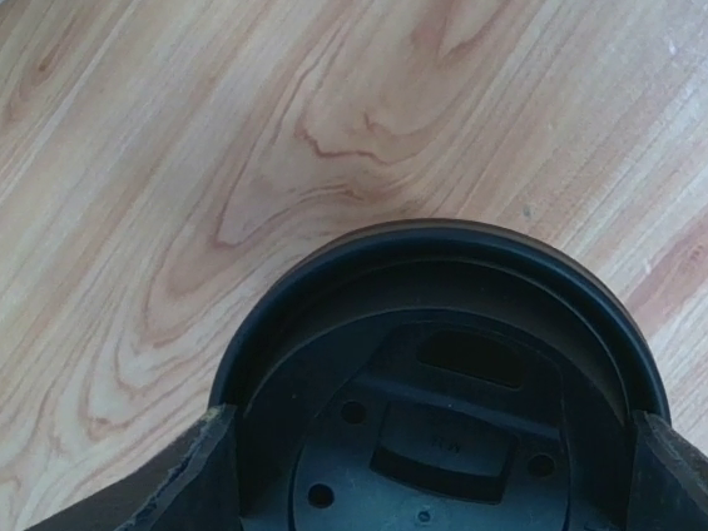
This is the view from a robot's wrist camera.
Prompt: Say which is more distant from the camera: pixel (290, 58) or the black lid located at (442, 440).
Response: Pixel (290, 58).

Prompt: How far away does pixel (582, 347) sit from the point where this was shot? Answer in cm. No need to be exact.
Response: About 13 cm.

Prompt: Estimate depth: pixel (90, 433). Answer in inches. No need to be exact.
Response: About 10 in.

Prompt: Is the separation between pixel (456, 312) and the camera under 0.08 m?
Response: No.

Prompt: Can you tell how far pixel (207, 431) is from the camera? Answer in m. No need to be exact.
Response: About 0.13 m.

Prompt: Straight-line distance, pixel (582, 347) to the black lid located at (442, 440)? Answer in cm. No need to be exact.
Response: About 3 cm.

